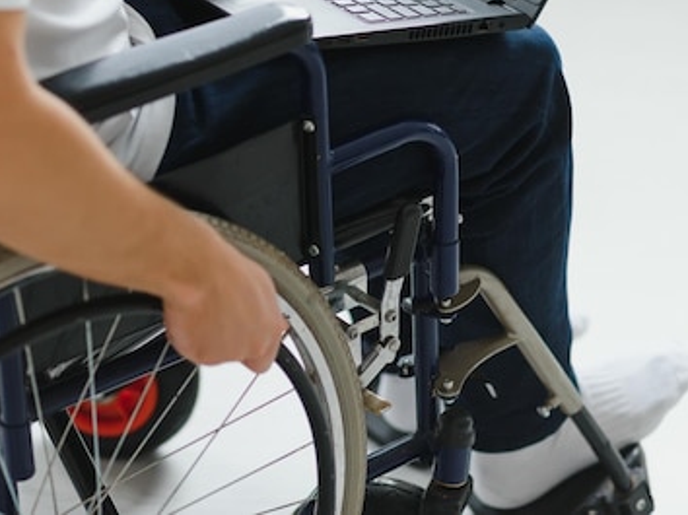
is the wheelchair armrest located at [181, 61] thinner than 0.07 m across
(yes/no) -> yes
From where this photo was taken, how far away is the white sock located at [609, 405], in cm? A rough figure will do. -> 263 cm
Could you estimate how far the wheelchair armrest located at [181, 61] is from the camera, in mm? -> 1940 mm
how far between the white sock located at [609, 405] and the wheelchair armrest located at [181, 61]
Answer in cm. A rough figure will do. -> 87 cm
